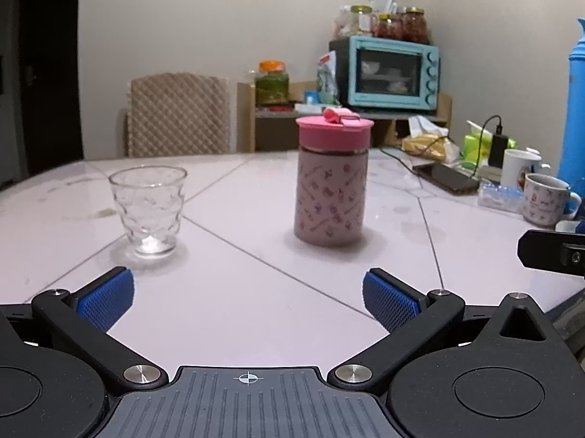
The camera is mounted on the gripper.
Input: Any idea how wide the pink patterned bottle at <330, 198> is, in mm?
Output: 80 mm or so.
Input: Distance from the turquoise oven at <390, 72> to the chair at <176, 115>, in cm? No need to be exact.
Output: Roughly 91 cm in a straight line.
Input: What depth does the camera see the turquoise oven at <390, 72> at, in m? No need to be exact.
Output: The camera is 1.38 m from the turquoise oven at <390, 72>.
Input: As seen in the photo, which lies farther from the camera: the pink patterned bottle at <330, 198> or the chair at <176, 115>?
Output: The chair is the farther one.
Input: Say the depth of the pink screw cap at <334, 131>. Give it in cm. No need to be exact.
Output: I'd say 37 cm.
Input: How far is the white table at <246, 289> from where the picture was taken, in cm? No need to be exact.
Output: 33 cm from the camera.
